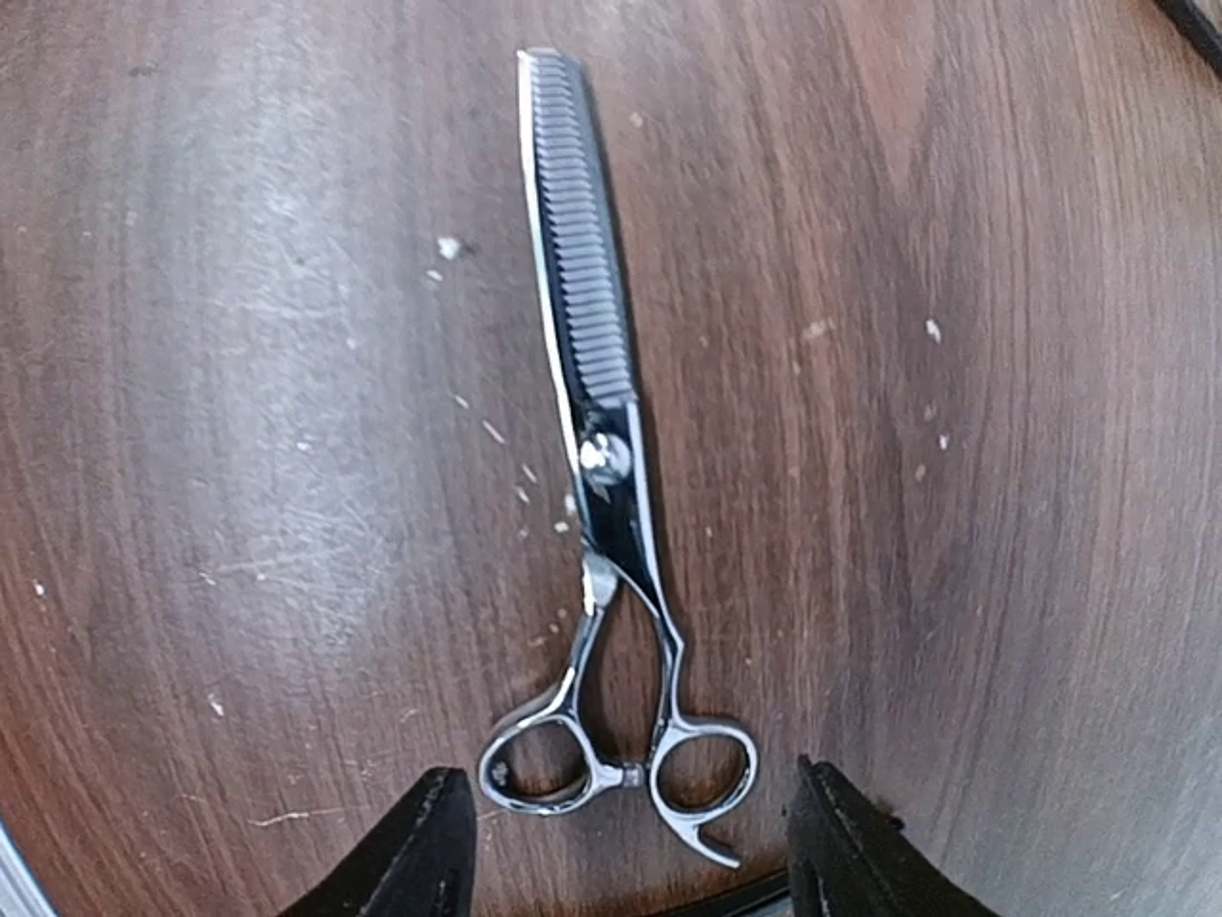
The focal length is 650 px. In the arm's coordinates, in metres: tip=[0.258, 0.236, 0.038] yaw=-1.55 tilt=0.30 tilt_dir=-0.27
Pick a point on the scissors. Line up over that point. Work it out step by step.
Scissors: at (583, 300)
Going straight down, the gripper lands at: (617, 714)
Error right in the picture ≈ -0.004 m
Error up in the picture ≈ 0.078 m
Picture right, in the arm's axes = (cos(yaw), sin(yaw)) = (cos(-1.55), sin(-1.55)) = (0.021, -1.000)
Picture up, in the arm's axes = (-sin(yaw), cos(yaw)) = (1.000, 0.021)
Move = error right * picture right + error up * picture up = -0.004 * (0.021, -1.000) + 0.078 * (1.000, 0.021) = (0.078, 0.006) m
Goal = tip + move = (0.258, 0.236) + (0.078, 0.006) = (0.336, 0.242) m
Length of the move = sqrt(0.078^2 + 0.006^2) = 0.078 m
Lined up to begin with (within 0.02 m)? 0.078 >= 0.02, so no
